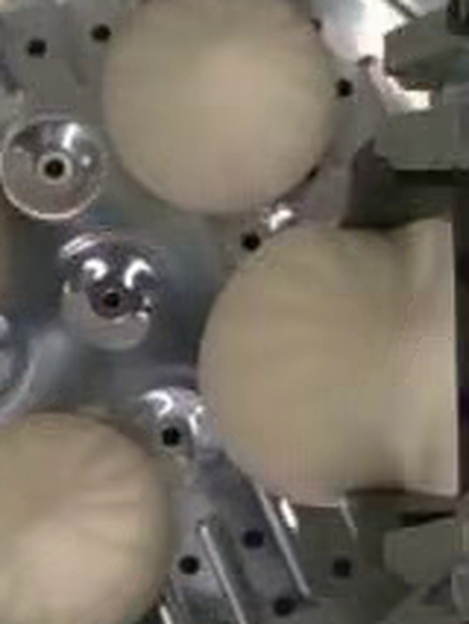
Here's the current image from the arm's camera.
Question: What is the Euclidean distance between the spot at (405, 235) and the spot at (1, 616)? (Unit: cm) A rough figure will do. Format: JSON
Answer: {"result_cm": 16}

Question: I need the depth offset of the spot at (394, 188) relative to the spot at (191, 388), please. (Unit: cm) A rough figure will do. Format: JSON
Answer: {"result_cm": -12}

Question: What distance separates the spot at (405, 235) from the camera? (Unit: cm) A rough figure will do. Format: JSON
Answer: {"result_cm": 23}

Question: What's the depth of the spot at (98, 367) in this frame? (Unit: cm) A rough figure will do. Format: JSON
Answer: {"result_cm": 33}

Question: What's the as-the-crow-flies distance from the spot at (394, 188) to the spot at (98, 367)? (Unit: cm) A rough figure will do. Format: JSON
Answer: {"result_cm": 15}

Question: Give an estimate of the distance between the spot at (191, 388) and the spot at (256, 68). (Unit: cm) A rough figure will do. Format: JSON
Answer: {"result_cm": 11}

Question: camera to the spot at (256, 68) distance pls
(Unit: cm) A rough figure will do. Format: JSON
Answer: {"result_cm": 29}

